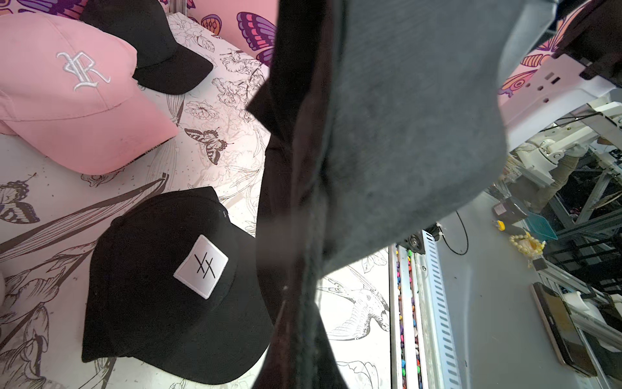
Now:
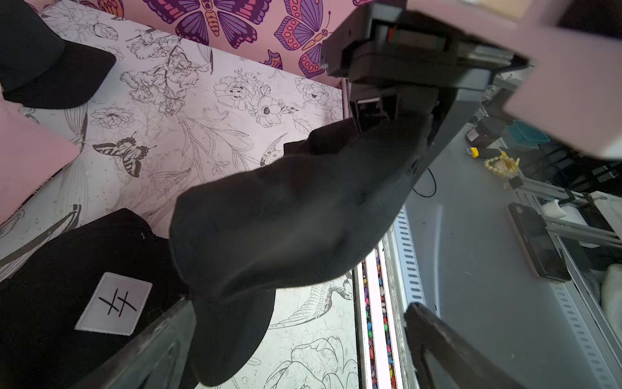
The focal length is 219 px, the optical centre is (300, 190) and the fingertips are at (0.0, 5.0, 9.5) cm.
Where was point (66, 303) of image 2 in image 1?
[170, 251]
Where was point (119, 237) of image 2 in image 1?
[210, 208]
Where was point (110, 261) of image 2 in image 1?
[203, 227]
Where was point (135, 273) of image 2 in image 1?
[218, 244]
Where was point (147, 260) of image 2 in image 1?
[226, 236]
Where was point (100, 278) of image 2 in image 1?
[197, 238]
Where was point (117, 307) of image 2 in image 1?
[204, 269]
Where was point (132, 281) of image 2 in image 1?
[216, 250]
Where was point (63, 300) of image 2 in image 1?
[168, 247]
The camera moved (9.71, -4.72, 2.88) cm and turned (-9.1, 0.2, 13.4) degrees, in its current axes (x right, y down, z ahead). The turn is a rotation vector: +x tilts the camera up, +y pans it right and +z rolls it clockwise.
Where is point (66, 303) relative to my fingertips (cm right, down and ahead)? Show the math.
Same point in image 1: (170, 251)
Lens distortion: small
With the camera's turn undone = (170, 251) rotated by (9.1, -0.2, -13.4) degrees = (187, 242)
Parallax in x = 187 - 66 = 121 px
Pixels from centre = 187 - 300 = -113 px
Depth = (focal length * move right - pixels from centre * move ahead) / parallax = (219 * 9.71 - (-113) * 2.88) / 121 = (2126.49 - (-325.44)) / 121 = 2451.93 / 121 = 20.3 cm
Right of the camera ~ -21.8 cm
Down from the camera ~ 9.9 cm
Offset = (right, down, depth) - fingertips = (-21.8, 9.9, 20.3) - (0.0, 5.0, 9.5) = (-21.8, 4.9, 10.8) cm
Between the fingers? no
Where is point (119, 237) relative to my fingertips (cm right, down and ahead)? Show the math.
Same point in image 1: (210, 208)
Lens distortion: small
With the camera's turn undone = (210, 208) rotated by (9.1, -0.2, -13.4) degrees = (212, 194)
Parallax in x = 212 - 119 = 93 px
Pixels from centre = 212 - 300 = -88 px
Depth = (focal length * move right - pixels from centre * move ahead) / parallax = (219 * 9.71 - (-88) * 2.88) / 93 = (2126.49 - (-253.44)) / 93 = 2379.93 / 93 = 25.6 cm
Right of the camera ~ -21.3 cm
Down from the camera ~ 5.2 cm
Offset = (right, down, depth) - fingertips = (-21.3, 5.2, 25.6) - (0.0, 5.0, 9.5) = (-21.3, 0.2, 16.1) cm
Between the fingers? no
